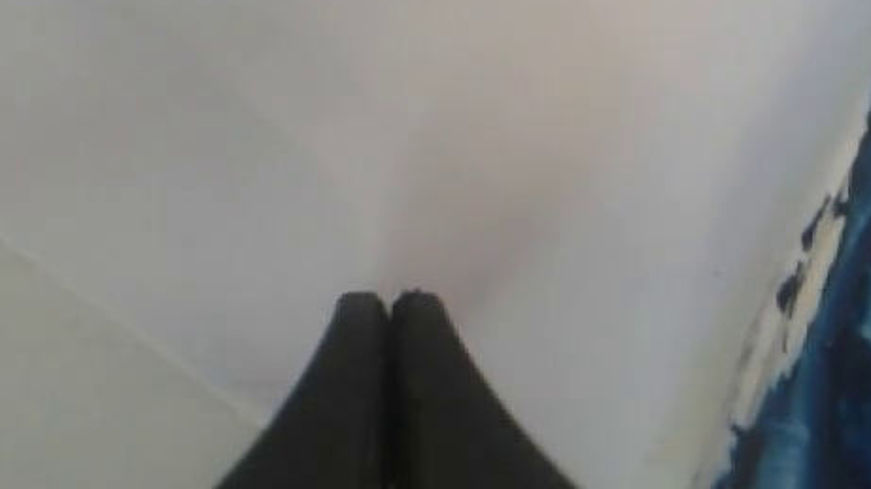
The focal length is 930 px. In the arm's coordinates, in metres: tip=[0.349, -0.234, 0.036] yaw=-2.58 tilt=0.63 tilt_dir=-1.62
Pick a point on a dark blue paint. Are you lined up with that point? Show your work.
Dark blue paint: at (858, 459)
Where the gripper would land if lowered straight down: (352, 352)
Gap right in the image ≈ 0.088 m
Gap up in the image ≈ -0.020 m
Image right, in the arm's axes = (cos(yaw), sin(yaw)) = (cos(-2.58), sin(-2.58)) = (-0.846, -0.533)
Image up, in the arm's axes = (-sin(yaw), cos(yaw)) = (0.533, -0.846)
Move = gap right × image right + gap up × image up = 0.088 × (-0.846, -0.533) + (-0.020) × (0.533, -0.846) = (-0.085, -0.030) m
Target = tip + move = (0.349, -0.234) + (-0.085, -0.030) = (0.264, -0.264) m
Length of the move = √((-0.085)² + (-0.030)²) = 0.090 m
Lined up (within 0.02 m)? 0.090 ≥ 0.02, so no
